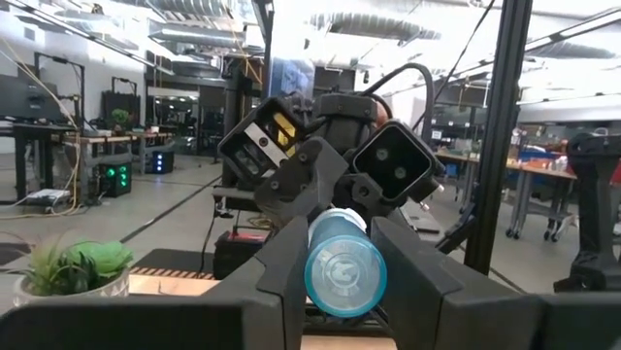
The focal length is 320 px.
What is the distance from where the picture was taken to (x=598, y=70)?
14.986 feet

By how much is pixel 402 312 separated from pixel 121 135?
5.552m

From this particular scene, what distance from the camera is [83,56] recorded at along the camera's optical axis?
489.4cm

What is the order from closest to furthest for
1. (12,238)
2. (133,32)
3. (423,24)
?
(12,238)
(423,24)
(133,32)

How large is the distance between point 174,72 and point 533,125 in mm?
6377

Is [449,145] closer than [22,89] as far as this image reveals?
No

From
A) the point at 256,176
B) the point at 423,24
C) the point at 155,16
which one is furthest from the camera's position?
the point at 155,16

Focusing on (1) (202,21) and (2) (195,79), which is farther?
(2) (195,79)

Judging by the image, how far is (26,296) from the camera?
393 mm

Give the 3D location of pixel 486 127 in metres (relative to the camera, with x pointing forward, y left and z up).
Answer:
(0.542, -0.302, 0.087)

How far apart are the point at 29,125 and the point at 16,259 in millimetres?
1659

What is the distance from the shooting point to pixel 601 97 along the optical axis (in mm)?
4492

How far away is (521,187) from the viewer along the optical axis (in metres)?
4.012

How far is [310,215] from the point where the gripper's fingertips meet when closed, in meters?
0.030

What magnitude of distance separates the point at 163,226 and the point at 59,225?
96.8 cm

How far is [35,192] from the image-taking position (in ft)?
11.893

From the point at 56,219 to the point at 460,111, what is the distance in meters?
6.066

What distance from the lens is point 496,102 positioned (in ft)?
1.733

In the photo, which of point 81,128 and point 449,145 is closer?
point 81,128

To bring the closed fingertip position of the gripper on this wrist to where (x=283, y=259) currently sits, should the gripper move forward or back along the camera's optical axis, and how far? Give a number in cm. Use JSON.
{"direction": "back", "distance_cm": 3.5}

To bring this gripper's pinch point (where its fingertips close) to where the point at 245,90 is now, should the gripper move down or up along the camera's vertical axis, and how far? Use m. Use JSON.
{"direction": "up", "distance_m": 0.326}

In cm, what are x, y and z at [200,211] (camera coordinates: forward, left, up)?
(411.8, 147.9, -44.1)

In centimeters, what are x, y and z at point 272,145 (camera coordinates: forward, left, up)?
(21.7, 2.8, 2.2)

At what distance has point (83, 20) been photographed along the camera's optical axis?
482.0cm

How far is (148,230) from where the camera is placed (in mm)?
3259

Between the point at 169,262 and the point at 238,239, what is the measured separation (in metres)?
1.005

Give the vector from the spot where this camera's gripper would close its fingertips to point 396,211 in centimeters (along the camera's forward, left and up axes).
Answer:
(12.2, -5.1, -0.6)
